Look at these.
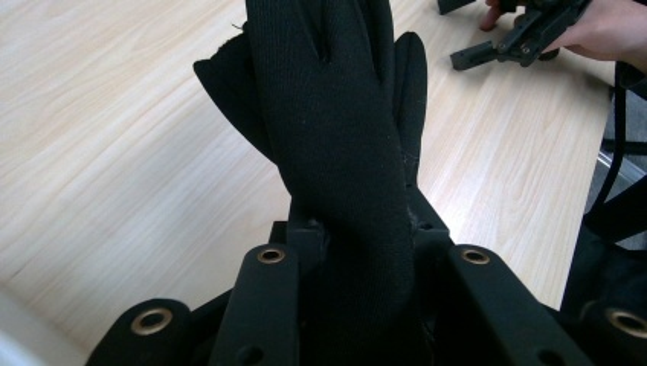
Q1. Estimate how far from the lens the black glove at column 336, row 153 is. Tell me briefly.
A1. Roughly 3.3 inches.

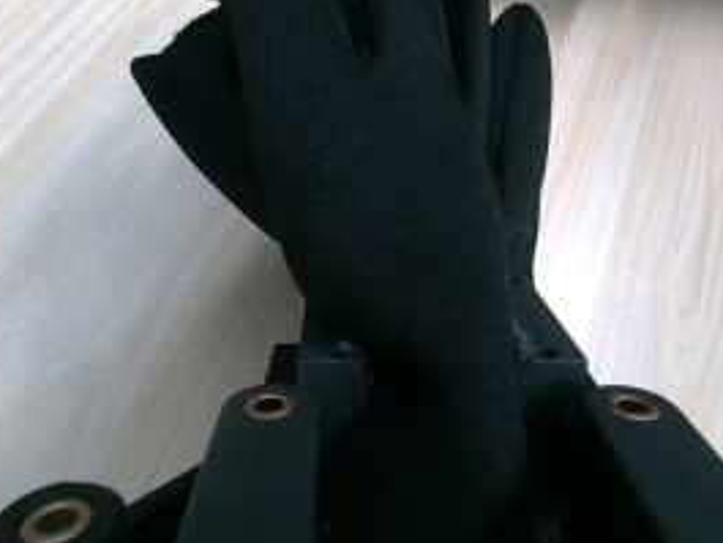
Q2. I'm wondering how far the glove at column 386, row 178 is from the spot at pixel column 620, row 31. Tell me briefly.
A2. About 9.1 inches.

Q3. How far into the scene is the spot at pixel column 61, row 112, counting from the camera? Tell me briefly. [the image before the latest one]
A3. About 9.5 inches.

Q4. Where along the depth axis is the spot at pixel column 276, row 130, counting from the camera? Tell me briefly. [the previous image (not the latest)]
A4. Roughly 3.4 inches from the viewpoint.

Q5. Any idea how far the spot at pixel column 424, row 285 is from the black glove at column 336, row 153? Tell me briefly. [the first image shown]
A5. 1.6 inches

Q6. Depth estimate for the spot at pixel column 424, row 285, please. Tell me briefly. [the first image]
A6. 3.3 inches or so.

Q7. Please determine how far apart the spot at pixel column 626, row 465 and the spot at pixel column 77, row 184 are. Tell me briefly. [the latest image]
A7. I'd say 6.3 inches.

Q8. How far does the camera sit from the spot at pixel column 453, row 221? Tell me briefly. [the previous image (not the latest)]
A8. 11.4 inches from the camera.

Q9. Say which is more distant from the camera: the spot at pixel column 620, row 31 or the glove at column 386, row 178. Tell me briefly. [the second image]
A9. It's the spot at pixel column 620, row 31.

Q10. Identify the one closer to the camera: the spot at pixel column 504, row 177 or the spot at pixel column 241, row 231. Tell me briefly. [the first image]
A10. The nearer one is the spot at pixel column 241, row 231.

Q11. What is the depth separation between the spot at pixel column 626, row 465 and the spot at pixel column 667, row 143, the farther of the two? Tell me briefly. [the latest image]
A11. Approximately 7.2 inches.

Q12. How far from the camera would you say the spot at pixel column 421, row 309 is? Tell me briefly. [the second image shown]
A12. Maybe 3.2 inches.

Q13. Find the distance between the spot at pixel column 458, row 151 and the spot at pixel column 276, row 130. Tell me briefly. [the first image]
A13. roughly 10.7 inches

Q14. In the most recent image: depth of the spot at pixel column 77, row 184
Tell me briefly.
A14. 6.7 inches.

